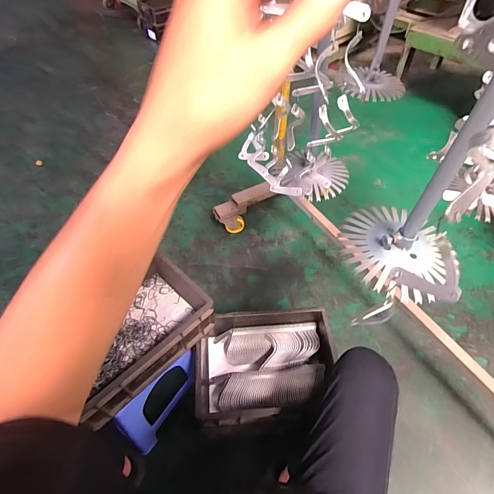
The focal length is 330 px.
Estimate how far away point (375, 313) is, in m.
0.478
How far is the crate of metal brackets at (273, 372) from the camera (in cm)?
85.0
